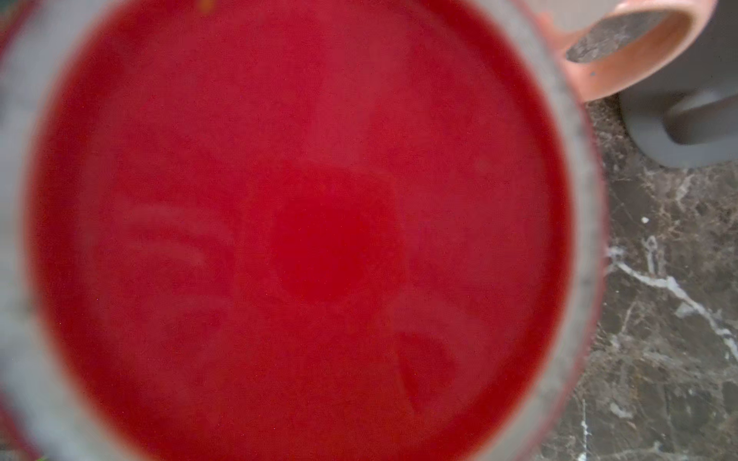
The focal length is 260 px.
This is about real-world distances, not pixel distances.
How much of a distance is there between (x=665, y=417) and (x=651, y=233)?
9.8 cm

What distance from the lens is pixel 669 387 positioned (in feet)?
0.482

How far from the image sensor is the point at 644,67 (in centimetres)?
9.3

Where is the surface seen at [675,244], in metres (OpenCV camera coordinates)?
(0.180, 0.009, 0.151)

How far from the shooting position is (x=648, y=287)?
147 millimetres

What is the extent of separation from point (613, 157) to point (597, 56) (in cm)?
5.5

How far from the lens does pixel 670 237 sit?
15.1 centimetres

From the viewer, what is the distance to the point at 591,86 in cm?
10.9

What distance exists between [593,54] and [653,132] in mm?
53

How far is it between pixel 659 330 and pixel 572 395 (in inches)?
2.58

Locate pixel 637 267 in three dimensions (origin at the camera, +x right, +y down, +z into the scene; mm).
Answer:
(152, 21, 146)

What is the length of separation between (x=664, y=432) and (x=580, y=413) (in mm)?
57

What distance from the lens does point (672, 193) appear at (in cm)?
15.2

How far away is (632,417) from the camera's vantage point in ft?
0.467

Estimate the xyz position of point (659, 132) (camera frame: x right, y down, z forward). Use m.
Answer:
(0.164, -0.051, 0.146)

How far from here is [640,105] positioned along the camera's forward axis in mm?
141

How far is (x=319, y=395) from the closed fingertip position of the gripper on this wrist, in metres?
0.044

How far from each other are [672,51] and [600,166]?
71mm

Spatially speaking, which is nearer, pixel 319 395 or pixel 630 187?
pixel 319 395

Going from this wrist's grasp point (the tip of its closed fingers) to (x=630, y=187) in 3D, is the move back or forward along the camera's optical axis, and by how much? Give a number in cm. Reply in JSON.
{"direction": "forward", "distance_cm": 5.3}

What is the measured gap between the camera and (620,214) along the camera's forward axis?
0.478ft
